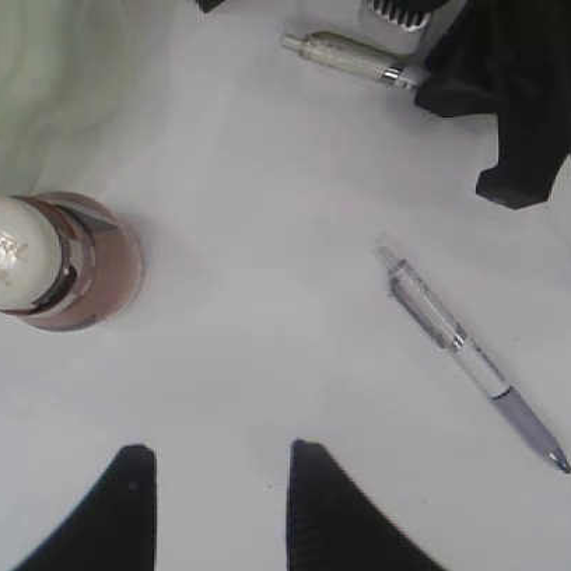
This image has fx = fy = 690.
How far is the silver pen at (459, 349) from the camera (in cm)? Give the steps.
Real size ~ 14.9 cm
Endpoints: (376, 252), (565, 472)
Size in pixels = sqrt((565 - 376)**2 + (472 - 252)**2) = 290 px
Distance from the camera = focal length * real size / size in pixels = 690 * 14.9 / 290 = 35.5 cm
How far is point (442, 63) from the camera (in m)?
0.304
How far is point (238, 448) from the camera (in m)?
0.358
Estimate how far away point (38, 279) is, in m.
0.194
